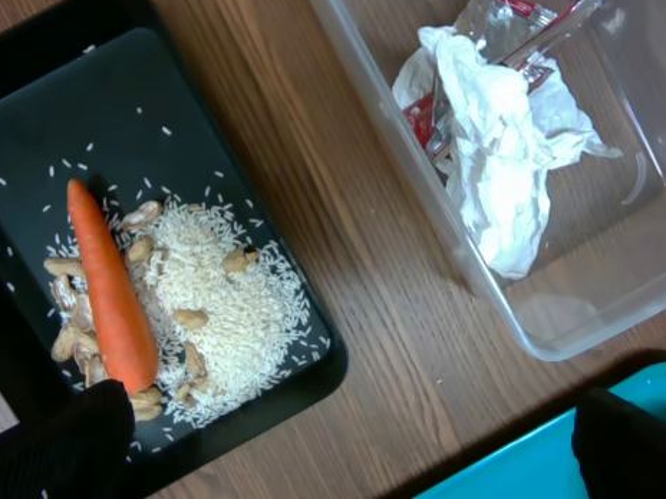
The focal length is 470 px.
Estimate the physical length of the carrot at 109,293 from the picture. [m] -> About 0.137 m.
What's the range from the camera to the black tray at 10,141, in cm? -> About 29.2 cm.
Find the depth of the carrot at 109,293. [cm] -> About 28.2 cm.
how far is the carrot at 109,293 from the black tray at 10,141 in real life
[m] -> About 0.118 m.
